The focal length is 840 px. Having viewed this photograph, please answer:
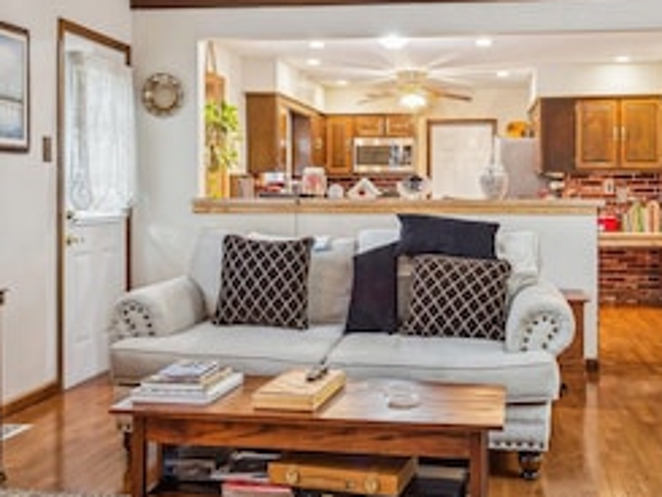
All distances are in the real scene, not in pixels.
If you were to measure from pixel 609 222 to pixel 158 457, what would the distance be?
6317 mm

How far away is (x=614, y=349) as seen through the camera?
5.97m

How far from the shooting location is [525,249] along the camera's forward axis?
13.7 feet

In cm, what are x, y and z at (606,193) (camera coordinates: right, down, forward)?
(277, -56, 821)

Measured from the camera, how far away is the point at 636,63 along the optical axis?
7804mm

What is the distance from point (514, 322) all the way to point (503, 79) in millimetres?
6163

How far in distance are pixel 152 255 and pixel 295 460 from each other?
334cm

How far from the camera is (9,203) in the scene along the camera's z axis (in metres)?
4.33

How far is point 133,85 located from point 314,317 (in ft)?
8.17

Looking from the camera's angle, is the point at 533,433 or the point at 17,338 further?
the point at 17,338

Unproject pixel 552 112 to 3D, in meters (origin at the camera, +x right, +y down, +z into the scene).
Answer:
(2.17, -1.33, 7.98)

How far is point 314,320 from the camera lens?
4165 mm

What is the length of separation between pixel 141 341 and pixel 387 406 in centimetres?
150

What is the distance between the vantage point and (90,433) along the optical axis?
160 inches

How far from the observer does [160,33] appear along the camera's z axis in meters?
5.73

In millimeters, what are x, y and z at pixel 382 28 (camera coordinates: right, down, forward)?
(351, -1468, 5493)

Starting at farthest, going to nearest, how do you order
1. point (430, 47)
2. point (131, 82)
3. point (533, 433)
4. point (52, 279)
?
point (430, 47) → point (131, 82) → point (52, 279) → point (533, 433)

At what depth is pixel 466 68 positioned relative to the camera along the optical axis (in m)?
8.28

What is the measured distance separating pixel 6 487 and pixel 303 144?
20.4ft

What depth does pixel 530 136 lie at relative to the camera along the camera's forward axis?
8740 mm

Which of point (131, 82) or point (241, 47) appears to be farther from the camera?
point (241, 47)

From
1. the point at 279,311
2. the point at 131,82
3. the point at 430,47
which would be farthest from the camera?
the point at 430,47

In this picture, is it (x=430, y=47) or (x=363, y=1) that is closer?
(x=363, y=1)
